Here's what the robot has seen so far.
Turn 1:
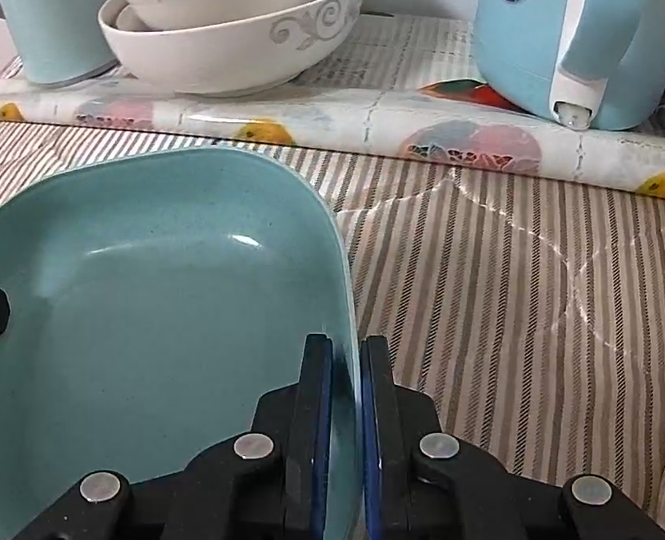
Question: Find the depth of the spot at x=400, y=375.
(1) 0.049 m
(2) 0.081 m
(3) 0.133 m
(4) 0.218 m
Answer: 4

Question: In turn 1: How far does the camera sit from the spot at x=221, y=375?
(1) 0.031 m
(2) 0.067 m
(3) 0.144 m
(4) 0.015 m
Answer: 3

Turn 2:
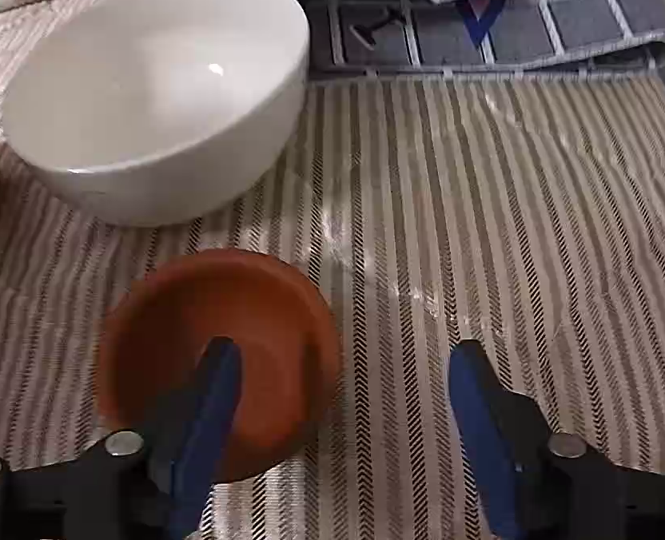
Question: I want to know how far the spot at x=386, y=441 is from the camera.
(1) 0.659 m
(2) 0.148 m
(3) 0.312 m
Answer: 2

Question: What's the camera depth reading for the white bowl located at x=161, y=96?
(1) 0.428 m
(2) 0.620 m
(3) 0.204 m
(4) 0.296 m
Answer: 3

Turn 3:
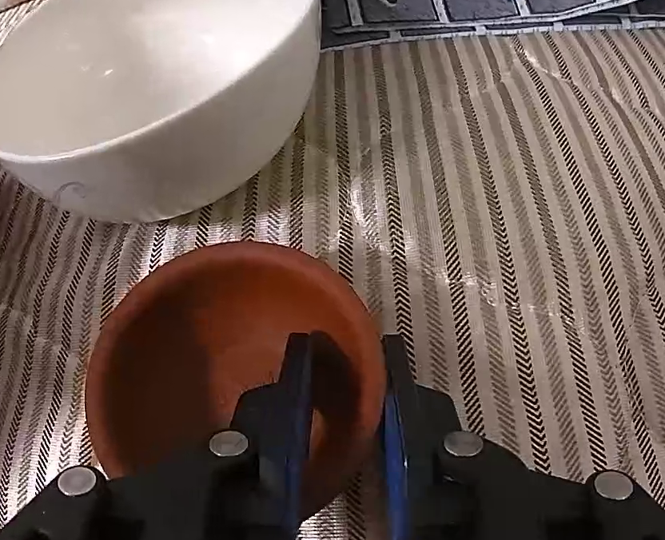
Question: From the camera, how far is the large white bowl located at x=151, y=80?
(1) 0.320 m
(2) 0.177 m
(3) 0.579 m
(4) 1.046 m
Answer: 2

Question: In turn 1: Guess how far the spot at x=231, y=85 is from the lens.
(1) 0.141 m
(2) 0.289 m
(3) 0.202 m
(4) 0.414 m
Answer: 2

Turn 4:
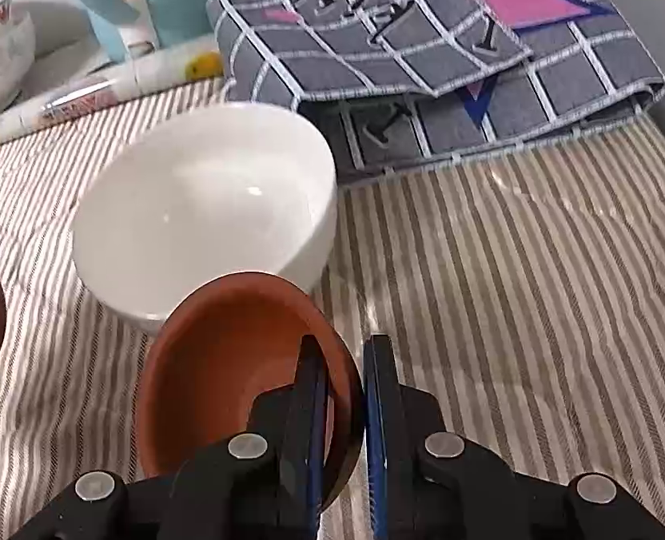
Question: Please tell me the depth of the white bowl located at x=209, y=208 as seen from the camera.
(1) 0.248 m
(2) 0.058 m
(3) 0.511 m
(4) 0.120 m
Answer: 1

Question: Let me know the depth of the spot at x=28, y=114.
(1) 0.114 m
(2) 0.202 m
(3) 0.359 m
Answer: 3

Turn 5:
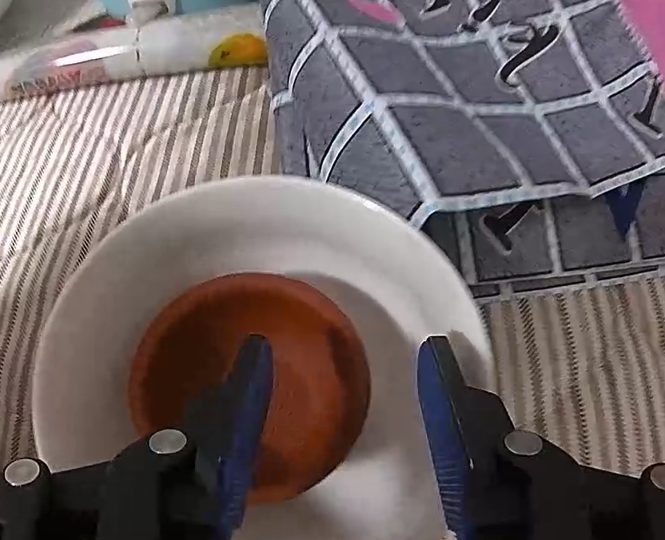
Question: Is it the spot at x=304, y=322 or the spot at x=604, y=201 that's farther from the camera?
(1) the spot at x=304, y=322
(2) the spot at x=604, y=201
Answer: 2

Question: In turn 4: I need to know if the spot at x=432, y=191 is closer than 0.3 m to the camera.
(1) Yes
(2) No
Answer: 1

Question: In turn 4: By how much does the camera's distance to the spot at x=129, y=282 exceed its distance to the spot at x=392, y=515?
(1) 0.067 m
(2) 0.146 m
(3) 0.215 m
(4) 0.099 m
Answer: 2

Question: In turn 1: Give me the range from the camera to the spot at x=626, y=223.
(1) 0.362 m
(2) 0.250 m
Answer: 2

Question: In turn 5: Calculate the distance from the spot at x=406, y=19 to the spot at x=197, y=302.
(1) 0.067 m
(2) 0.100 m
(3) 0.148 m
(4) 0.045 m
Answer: 3

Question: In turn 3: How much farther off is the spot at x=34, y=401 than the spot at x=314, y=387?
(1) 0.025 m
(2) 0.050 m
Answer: 1

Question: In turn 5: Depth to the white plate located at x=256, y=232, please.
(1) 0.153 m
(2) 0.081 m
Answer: 1

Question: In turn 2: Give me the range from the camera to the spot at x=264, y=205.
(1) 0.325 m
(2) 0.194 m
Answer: 2

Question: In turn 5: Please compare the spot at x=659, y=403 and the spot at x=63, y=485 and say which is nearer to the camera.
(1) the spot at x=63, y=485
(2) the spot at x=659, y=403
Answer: 1

